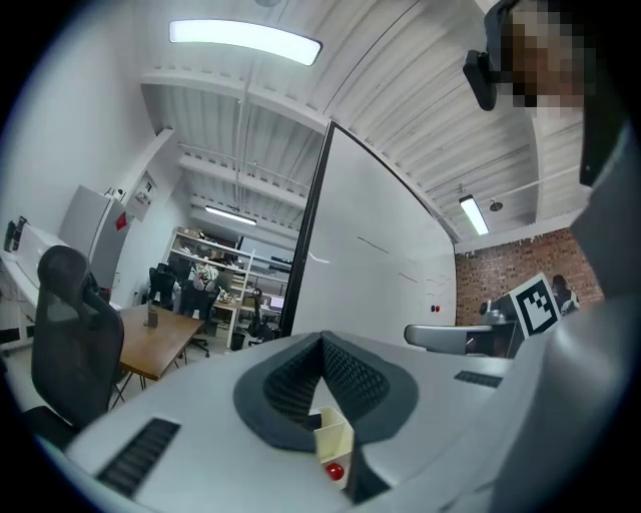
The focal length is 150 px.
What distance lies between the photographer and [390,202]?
0.493 metres

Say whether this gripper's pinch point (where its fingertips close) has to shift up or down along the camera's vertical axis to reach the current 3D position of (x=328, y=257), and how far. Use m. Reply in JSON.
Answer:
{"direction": "up", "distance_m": 0.048}

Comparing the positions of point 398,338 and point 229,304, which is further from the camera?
point 229,304

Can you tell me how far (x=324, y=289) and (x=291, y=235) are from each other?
4.390 metres

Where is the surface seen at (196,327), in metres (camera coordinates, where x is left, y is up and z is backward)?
(1.069, -0.633, -1.026)

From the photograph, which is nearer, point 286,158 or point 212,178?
point 286,158

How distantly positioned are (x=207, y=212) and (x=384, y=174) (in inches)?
194.01

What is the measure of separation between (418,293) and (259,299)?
113.55 inches

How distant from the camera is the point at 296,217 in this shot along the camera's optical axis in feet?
12.866

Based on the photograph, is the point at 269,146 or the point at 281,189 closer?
the point at 269,146

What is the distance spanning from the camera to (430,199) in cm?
220.9

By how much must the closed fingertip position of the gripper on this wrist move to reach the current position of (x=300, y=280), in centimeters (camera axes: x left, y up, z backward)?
(4.2, 0.7, -15.8)

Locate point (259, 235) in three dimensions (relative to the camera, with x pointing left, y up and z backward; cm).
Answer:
(180.3, 55.8, -435.6)

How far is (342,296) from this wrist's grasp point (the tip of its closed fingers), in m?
0.209

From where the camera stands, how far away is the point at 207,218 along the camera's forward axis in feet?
12.423

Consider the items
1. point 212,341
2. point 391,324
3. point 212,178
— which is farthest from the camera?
point 212,178

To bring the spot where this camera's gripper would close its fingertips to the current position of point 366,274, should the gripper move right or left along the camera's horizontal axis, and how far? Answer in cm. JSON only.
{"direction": "right", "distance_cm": 10.6}

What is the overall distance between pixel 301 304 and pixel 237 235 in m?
4.916

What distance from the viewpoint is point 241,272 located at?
360.9 centimetres

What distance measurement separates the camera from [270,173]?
8.012ft

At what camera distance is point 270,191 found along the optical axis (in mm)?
2663

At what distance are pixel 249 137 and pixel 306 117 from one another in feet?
3.402

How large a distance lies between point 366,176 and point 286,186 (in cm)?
267.3

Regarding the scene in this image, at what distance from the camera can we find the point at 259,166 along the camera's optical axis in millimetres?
2290

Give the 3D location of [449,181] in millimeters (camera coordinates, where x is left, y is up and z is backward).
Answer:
(-2015, 1134, -1797)

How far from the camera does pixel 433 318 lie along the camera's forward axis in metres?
0.582

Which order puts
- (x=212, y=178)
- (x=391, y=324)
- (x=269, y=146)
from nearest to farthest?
1. (x=391, y=324)
2. (x=269, y=146)
3. (x=212, y=178)
